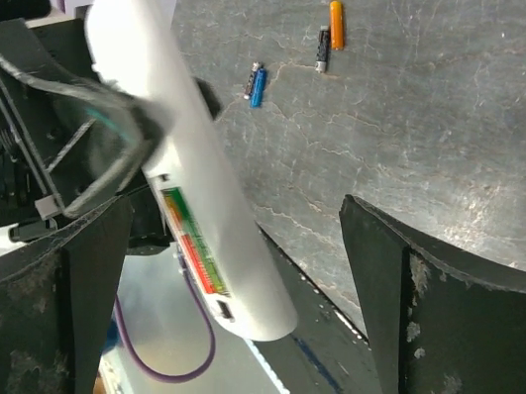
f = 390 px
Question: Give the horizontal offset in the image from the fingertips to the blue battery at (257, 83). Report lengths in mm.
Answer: right by 25

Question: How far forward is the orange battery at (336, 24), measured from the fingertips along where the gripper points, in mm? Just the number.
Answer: 230

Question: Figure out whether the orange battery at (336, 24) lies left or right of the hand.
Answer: right

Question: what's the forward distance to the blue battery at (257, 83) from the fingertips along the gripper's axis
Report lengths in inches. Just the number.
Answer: 10.1

